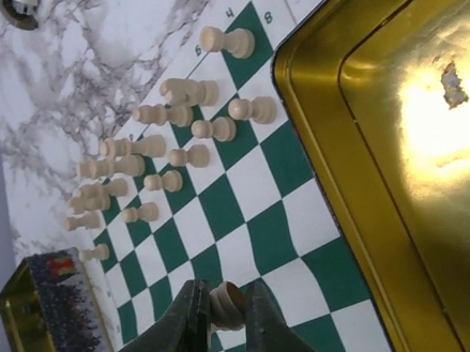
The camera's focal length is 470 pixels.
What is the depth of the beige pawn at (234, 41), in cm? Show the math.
True size: about 3.2 cm
Opposite edges: (201, 35), (254, 46)
Apparent size = sqrt((254 - 201)^2 + (46 - 35)^2) = 54 px
Distance = focal length * true size / apparent size = 470 * 3.2 / 54 = 27.9 cm
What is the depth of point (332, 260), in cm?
25.9
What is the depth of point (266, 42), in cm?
26.8
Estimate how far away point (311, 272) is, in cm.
27.1
